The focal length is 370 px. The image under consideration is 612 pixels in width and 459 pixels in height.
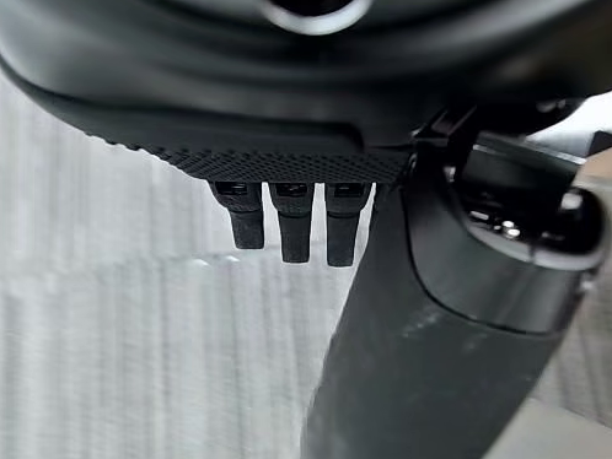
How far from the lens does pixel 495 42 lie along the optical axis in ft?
0.16

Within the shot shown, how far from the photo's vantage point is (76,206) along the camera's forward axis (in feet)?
2.31

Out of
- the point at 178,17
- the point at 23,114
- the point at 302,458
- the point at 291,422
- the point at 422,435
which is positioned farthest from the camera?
the point at 23,114

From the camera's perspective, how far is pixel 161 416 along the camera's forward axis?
1.999ft

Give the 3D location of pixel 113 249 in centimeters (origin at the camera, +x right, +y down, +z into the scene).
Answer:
(-34.1, 3.7, 68.0)

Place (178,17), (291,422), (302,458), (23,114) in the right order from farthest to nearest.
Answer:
(23,114) → (291,422) → (302,458) → (178,17)

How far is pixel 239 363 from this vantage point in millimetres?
616

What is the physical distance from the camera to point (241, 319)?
2.075ft

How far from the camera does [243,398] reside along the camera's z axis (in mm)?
604

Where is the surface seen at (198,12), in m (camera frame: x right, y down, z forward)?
(-0.014, -0.027, 0.049)

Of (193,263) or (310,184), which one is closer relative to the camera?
(310,184)

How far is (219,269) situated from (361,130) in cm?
62.0

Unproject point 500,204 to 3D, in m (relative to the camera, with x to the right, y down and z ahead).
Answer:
(0.033, -0.004, 0.062)

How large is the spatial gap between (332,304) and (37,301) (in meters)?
0.51

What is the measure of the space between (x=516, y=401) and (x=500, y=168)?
4.8 centimetres

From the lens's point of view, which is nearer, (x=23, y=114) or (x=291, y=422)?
(x=291, y=422)

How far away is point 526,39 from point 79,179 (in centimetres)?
80.5

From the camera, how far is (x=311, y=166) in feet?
0.26

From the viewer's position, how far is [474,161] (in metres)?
0.06

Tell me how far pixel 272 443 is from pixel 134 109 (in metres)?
0.64

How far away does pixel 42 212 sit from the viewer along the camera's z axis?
70.6 centimetres

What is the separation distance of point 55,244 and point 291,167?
0.76m

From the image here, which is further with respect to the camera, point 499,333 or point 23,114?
point 23,114
